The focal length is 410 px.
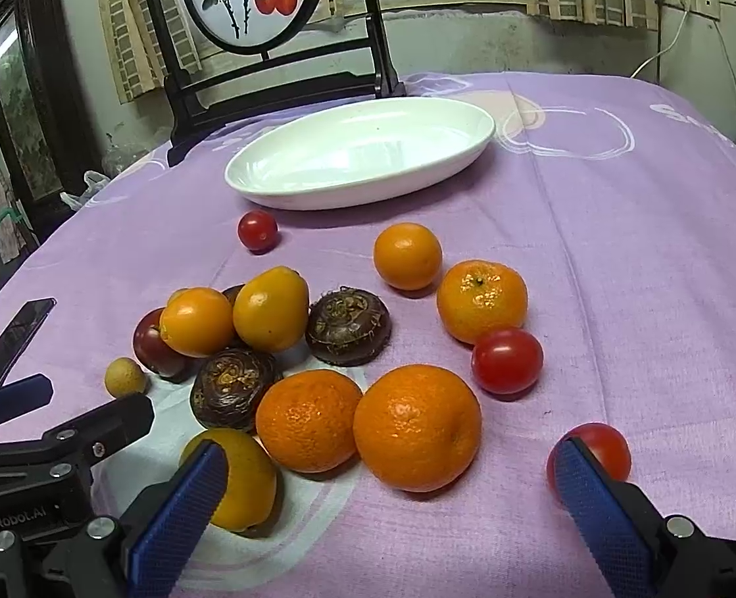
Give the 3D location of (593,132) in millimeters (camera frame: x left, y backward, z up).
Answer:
(-224, -340, 174)

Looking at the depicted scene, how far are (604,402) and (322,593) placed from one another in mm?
136

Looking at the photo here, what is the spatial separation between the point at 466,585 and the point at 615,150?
0.37 m

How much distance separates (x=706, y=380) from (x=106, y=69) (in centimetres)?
183.4

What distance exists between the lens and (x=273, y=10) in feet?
1.45

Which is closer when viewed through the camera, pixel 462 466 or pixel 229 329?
pixel 462 466

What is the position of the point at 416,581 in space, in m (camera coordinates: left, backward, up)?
(-0.015, -0.113, -0.096)

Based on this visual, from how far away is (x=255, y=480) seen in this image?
130mm

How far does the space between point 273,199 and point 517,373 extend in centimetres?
21.7

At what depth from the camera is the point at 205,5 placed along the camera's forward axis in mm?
484

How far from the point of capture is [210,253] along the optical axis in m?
0.31

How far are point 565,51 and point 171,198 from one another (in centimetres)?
104.3

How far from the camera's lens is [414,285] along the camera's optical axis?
0.709 ft

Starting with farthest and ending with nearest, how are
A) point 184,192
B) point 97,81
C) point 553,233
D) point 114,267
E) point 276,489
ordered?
point 97,81, point 184,192, point 114,267, point 553,233, point 276,489

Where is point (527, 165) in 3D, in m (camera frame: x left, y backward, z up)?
(-0.134, -0.314, 0.116)

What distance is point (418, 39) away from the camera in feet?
3.15

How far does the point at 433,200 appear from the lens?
0.982ft

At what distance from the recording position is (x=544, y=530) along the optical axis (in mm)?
115

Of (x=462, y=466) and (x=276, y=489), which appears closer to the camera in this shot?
(x=462, y=466)

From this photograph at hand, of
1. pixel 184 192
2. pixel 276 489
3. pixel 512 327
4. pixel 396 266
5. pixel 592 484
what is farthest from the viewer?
pixel 184 192

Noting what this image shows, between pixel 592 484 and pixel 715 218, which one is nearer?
pixel 592 484

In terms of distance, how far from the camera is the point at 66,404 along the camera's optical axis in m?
0.21

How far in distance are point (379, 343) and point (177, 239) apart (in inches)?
9.71
